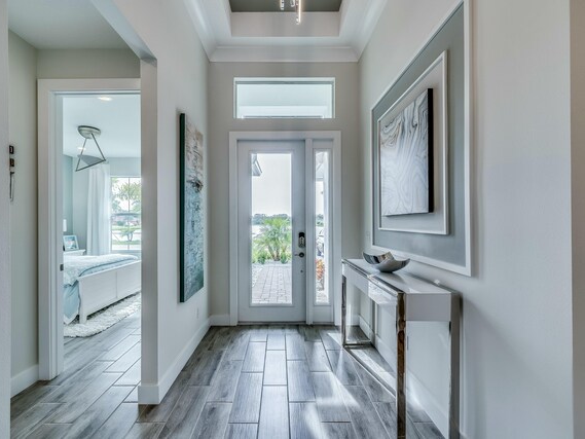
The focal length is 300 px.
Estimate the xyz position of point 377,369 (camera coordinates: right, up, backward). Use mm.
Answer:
(706, -1251, -2543)

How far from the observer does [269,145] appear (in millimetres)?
3658

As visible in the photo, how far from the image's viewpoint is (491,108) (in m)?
1.39

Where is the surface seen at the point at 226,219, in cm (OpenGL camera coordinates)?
(-79, 0, -358)

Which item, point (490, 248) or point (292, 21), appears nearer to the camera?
point (490, 248)

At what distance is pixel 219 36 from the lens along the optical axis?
10.8 ft

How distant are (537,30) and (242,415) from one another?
244 cm

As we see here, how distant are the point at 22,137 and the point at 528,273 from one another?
129 inches

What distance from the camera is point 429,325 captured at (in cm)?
196

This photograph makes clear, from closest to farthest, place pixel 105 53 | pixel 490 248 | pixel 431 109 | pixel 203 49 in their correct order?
pixel 490 248 < pixel 431 109 < pixel 105 53 < pixel 203 49

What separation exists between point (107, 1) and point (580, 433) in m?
2.66

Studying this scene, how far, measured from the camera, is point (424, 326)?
6.64 ft

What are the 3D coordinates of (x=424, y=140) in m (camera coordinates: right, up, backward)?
(0.82, 0.49, -1.92)

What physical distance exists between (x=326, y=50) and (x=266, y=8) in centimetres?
80

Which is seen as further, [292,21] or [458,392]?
[292,21]

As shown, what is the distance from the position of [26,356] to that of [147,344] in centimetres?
113

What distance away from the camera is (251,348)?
9.71 feet

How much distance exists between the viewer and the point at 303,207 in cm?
369

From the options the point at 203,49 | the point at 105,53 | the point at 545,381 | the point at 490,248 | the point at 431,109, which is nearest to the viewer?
the point at 545,381

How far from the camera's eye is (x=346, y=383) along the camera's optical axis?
7.59 ft

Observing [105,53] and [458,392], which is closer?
[458,392]

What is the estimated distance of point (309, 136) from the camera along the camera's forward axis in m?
3.60

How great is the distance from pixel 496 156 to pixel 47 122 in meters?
3.07
